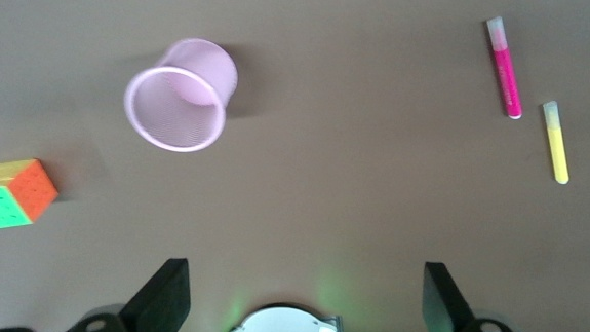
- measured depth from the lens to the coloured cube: 487 mm
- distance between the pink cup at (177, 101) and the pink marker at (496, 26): 366 mm
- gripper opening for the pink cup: 86 mm
